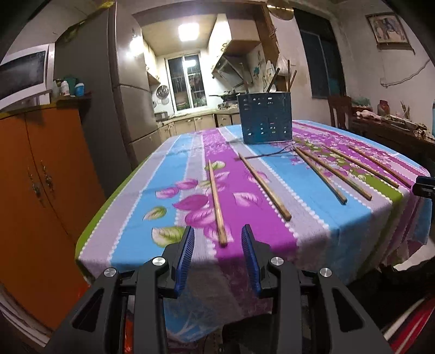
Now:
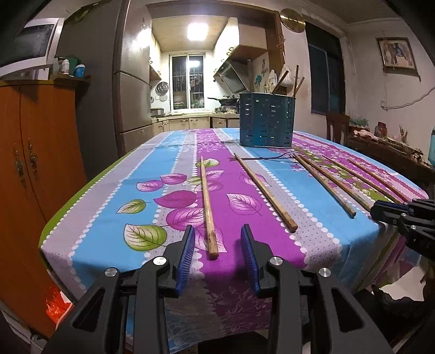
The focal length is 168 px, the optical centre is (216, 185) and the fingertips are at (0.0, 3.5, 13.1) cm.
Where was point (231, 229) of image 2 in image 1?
[237, 222]
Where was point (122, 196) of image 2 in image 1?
[144, 204]
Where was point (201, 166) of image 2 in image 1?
[209, 170]
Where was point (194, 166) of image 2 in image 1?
[204, 170]
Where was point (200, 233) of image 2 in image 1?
[213, 228]
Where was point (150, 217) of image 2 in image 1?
[171, 220]
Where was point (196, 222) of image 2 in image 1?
[209, 220]
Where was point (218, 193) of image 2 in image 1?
[226, 193]
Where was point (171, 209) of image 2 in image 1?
[188, 211]
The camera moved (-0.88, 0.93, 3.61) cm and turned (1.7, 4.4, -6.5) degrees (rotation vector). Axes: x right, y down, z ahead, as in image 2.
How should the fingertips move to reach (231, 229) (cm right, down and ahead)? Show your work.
Same point in image 1: (237, 222)
Lens distortion: small
Without the rotation = (237, 222) rotated by (-1.7, -4.4, 6.5) degrees = (220, 228)
Shift in x = 220 - 231 = -11 px
Pixels from centre = 220 - 216 = 4 px
Depth = (focal length * move right - pixels from centre * move ahead) / shift = (168 * (-0.88) - 4 * 3.61) / (-11) = (-147.84 - 14.44) / (-11) = -162.28 / (-11) = 14.8 cm
Right of the camera = (x - centre x) * depth / focal length = (231 - 216) * 14.8 / 168 = 1.3 cm
Down from the camera = (y - centre y) * depth / focal length = (229 - 185) * 14.8 / 168 = 3.9 cm
Offset = (right, down, depth) - fingertips = (1.3, 3.9, 14.8) - (0.0, 3.5, 13.1) = (1.3, 0.4, 1.7) cm
Between the fingers? maybe
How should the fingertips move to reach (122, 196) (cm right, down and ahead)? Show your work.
Same point in image 1: (144, 204)
Lens distortion: too large to triangulate
Estimated depth: about 19.6 cm
Right of the camera: about -12.5 cm
Down from the camera: about 1.5 cm
Offset = (right, down, depth) - fingertips = (-12.5, 1.5, 19.6) - (0.0, 3.5, 13.1) = (-12.5, -2.0, 6.5) cm
Between the fingers? no
